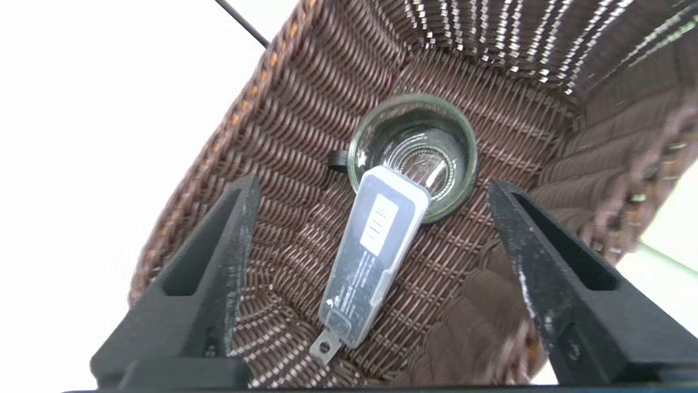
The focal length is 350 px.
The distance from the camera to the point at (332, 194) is 11.0 inches.
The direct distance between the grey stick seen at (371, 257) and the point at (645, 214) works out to 4.8 inches.
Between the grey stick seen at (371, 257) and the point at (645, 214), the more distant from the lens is the grey stick seen at (371, 257).
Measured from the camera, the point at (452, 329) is 7.7 inches away.
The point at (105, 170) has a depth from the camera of 13.7 inches.
